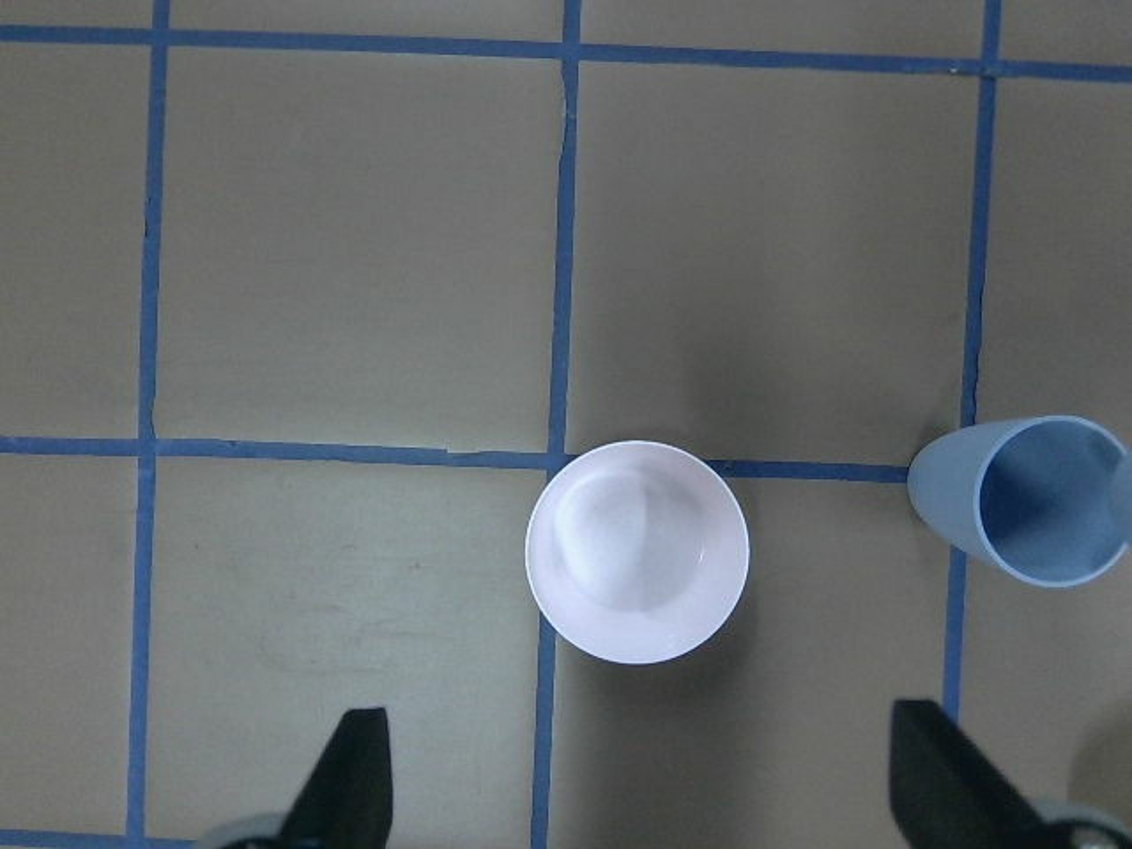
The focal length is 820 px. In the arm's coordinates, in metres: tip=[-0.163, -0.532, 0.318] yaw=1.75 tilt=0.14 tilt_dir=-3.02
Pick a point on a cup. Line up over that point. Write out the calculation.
Cup: pixel (1016, 490)
Where the gripper would land: (593, 540)
Gap right in the image ~ 0.235 m
Gap up in the image ~ 0.025 m
Image right, in the arm's axes = (cos(yaw), sin(yaw)) = (cos(1.75), sin(1.75)) = (-0.178, 0.984)
Image up, in the arm's axes = (-sin(yaw), cos(yaw)) = (-0.984, -0.178)
Move = gap right * image right + gap up * image up = 0.235 * (-0.178, 0.984) + 0.025 * (-0.984, -0.178) = (-0.066, 0.227) m
Target = tip + move = (-0.163, -0.532) + (-0.066, 0.227) = (-0.229, -0.305) m
Distance to move = sqrt((-0.066)**2 + 0.227**2) = 0.236 m
Already lined up (within 0.02 m)? 0.236 >= 0.02, so no
